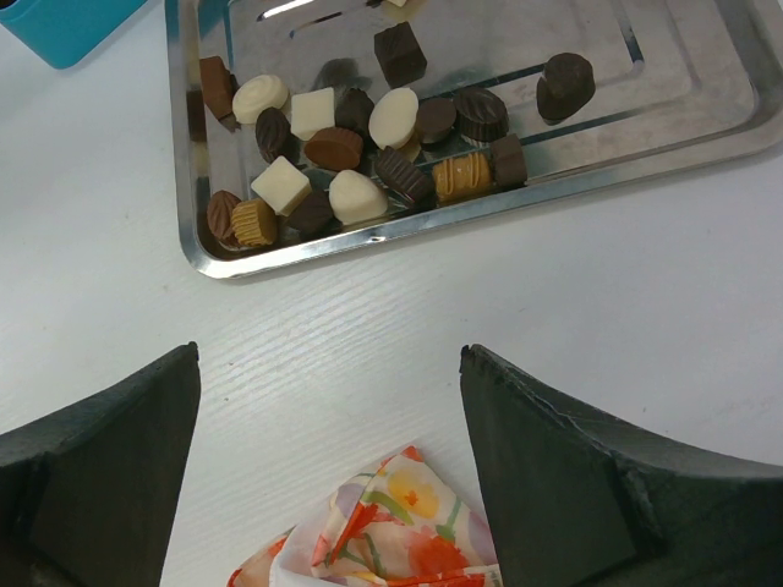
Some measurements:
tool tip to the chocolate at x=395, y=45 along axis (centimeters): 24
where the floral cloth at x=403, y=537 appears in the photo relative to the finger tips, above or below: below
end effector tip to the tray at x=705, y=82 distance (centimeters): 27
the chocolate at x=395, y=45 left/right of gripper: right
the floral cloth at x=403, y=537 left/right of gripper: right
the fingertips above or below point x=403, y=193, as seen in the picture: below
